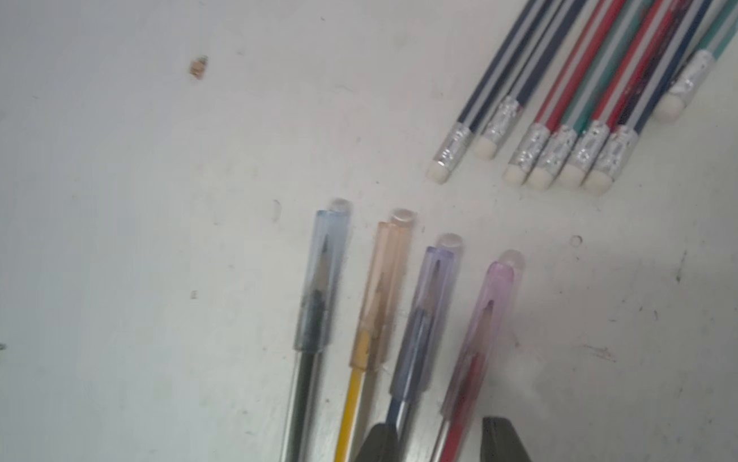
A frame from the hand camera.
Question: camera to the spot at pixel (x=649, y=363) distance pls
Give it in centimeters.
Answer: 10.3 cm

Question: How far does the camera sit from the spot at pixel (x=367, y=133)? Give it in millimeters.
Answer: 150 mm

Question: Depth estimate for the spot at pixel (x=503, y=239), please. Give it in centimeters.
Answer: 12.4 cm

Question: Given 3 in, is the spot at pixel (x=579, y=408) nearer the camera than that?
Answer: no

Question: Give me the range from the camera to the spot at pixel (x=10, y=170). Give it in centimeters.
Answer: 23.0 cm

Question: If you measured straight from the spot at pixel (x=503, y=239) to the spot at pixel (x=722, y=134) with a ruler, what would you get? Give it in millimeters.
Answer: 73 mm

